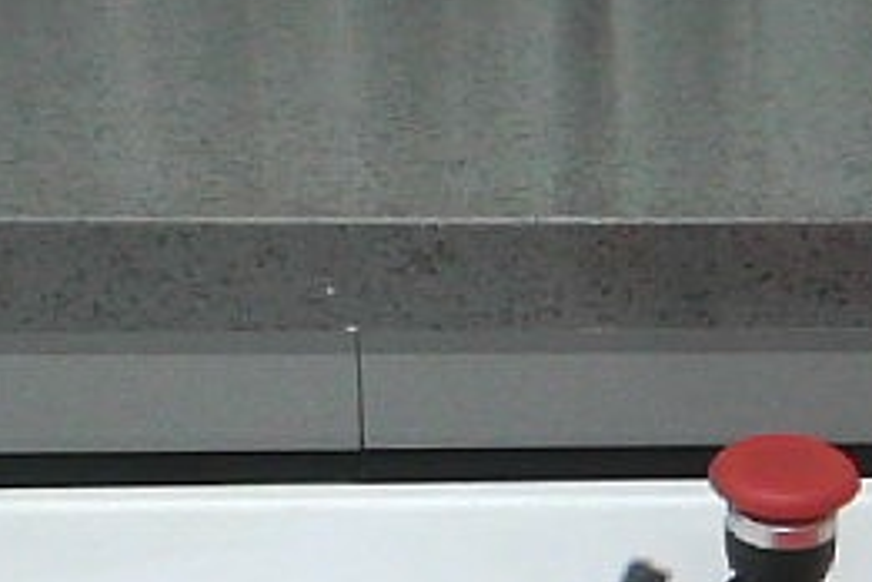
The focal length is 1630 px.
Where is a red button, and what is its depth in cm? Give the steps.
Pixel: (776, 476)
Edge pixels: (709, 479), (860, 479)
Span in pixels = 860 - 709 = 151 px
Real span ≈ 3.8 cm
Depth = focal length × real span / span in pixels = 1630 × 3.8 / 151 = 41.0 cm
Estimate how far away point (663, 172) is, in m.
0.590
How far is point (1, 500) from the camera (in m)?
0.559
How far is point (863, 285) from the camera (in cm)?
55.4
